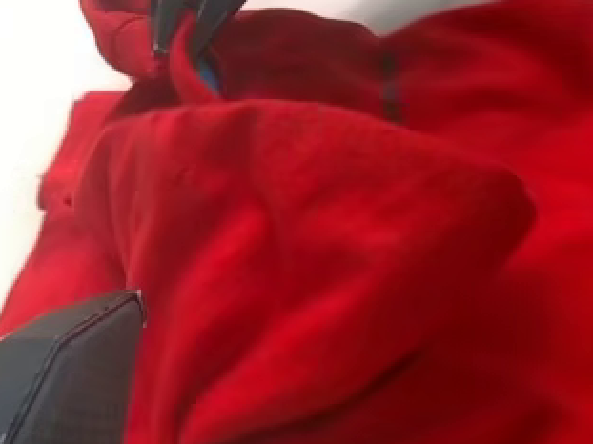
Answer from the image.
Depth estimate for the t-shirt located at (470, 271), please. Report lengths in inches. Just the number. 5.0
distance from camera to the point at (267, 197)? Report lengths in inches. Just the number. 5.7
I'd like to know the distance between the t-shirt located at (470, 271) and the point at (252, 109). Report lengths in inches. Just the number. 2.1
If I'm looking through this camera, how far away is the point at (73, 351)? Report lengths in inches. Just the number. 3.0
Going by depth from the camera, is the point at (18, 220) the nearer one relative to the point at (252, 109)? no
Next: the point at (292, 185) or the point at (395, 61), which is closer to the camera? point at (292, 185)
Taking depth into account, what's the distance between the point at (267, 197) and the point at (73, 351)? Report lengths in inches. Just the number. 2.9
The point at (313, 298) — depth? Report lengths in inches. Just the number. 5.4
